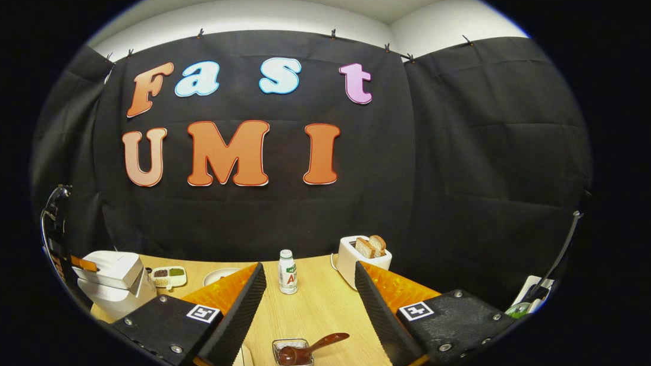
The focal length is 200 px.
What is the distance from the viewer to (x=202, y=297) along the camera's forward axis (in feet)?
0.247

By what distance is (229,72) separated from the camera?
25.75 inches

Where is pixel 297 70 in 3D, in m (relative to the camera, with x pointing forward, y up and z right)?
(0.757, 0.609, -0.118)

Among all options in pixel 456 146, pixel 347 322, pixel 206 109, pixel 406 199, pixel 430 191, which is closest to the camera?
pixel 347 322

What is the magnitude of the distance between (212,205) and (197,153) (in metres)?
0.262

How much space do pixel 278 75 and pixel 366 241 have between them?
0.858 metres

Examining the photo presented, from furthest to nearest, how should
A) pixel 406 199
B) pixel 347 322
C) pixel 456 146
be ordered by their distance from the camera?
pixel 406 199
pixel 456 146
pixel 347 322

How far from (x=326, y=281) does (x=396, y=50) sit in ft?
5.061

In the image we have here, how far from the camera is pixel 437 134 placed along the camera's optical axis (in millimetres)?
872

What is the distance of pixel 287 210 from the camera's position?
0.831 meters

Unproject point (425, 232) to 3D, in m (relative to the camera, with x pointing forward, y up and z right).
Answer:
(0.902, -0.297, 0.543)

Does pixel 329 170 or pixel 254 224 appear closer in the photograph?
pixel 254 224

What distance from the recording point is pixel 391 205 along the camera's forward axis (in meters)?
1.011

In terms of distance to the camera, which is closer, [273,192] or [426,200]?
[273,192]

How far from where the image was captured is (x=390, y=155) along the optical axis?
97.0 cm

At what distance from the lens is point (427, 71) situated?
85.3 centimetres

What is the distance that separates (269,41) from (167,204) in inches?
40.72

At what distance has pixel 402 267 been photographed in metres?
0.998

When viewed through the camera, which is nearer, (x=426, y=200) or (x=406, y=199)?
(x=426, y=200)

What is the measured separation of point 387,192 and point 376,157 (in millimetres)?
220

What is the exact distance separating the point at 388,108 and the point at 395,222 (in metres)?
0.727

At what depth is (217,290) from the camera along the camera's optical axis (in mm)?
88

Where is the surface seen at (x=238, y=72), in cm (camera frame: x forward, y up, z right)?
(66.9, 57.9, -38.1)
